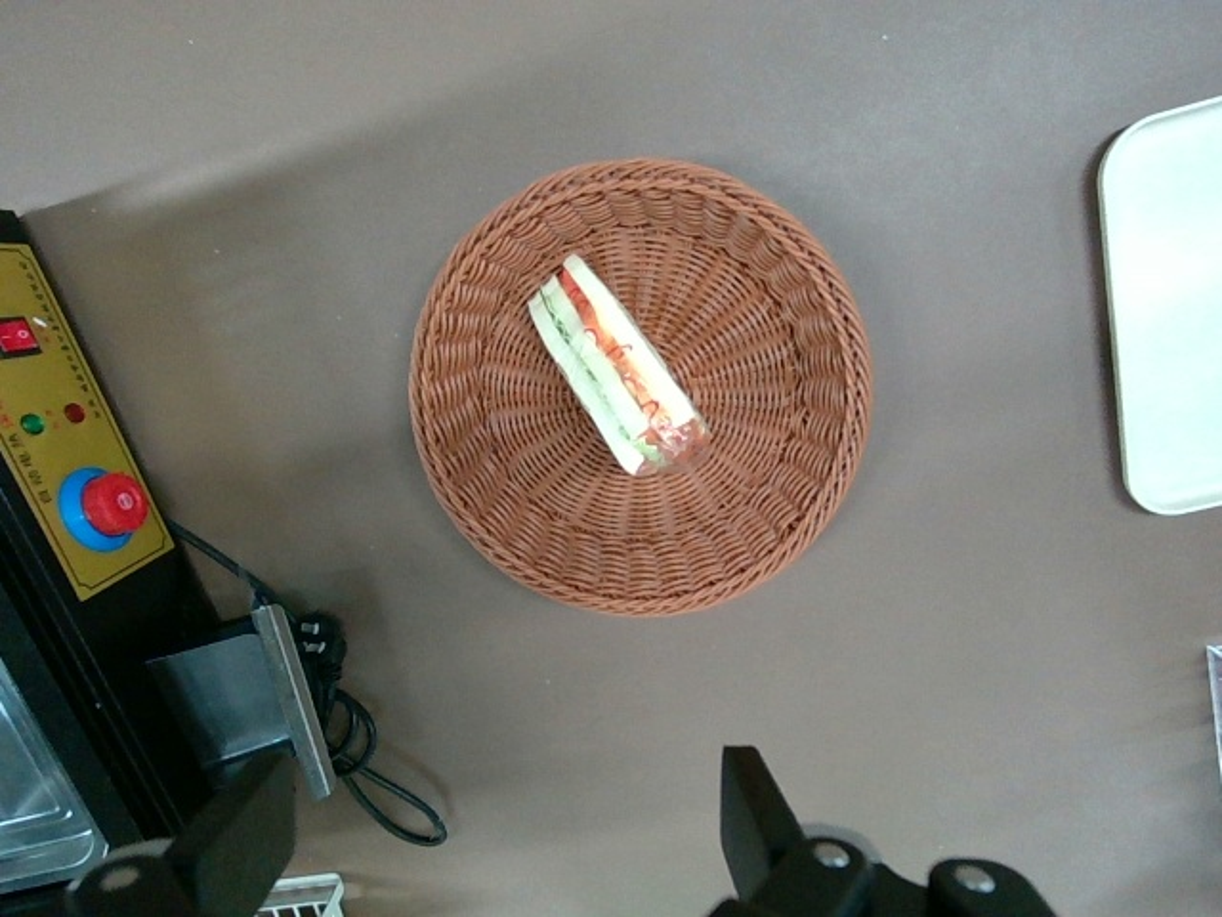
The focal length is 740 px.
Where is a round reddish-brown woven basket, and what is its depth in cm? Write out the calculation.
Pixel: (764, 516)
Opposite edges: (409, 388), (871, 388)
Span in the image = 871 - 409 = 462 px
True span: about 29.1 cm
Distance = focal length * true span / span in the image = 740 * 29.1 / 462 = 46.6 cm
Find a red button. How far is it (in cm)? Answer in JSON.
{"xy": [79, 497], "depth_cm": 48.3}
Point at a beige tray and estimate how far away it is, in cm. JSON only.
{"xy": [1171, 306], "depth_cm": 48.4}
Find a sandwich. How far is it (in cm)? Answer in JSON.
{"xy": [615, 367], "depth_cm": 42.0}
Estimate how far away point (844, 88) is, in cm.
46.4
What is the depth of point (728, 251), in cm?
48.0
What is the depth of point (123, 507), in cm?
51.4
